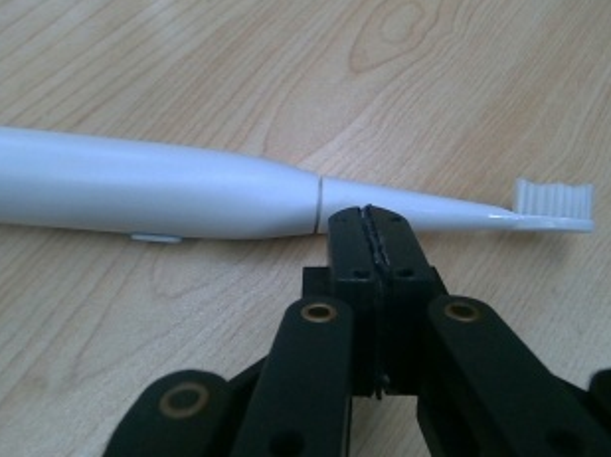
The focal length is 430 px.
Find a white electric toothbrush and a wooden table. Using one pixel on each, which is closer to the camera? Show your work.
White electric toothbrush: at (196, 184), depth ≈ 10.9 cm
Wooden table: at (540, 72), depth ≈ 16.2 cm
Depths: 10.9 < 16.2
Closer: white electric toothbrush
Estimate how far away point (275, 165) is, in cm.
11.6
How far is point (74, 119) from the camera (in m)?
0.133
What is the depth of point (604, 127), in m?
0.156
